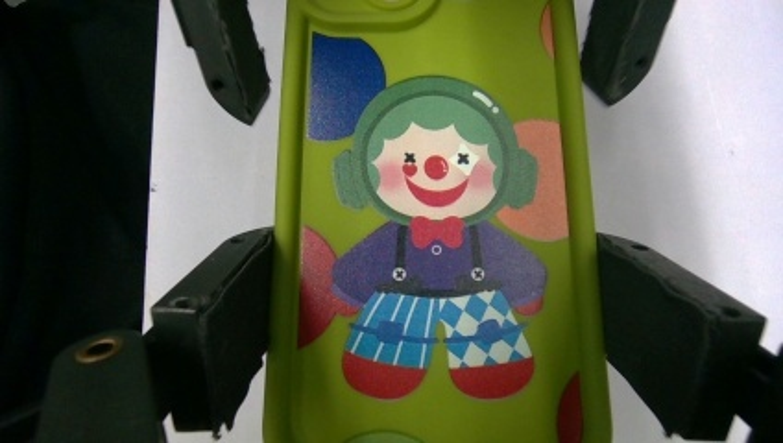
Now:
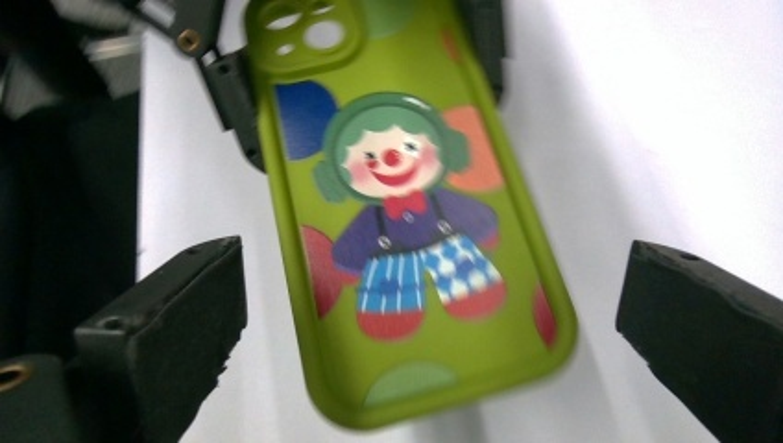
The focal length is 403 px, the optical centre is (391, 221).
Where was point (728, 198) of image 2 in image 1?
out of view
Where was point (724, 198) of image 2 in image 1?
out of view
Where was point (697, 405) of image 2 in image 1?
on the gripper
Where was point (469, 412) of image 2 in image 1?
hidden
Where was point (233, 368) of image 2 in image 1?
hidden
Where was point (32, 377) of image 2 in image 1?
on the gripper
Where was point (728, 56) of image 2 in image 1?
out of view
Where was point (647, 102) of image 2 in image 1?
[744, 112]
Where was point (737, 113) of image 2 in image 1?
out of view
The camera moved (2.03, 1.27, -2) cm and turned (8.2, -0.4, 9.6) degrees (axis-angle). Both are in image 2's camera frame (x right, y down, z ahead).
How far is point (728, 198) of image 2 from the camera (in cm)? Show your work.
Match in image 1: out of view, so can't triangulate
Depth by eye ≈ 18.7 cm
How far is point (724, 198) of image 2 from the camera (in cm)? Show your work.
Match in image 1: out of view, so can't triangulate
Depth by eye ≈ 18.7 cm
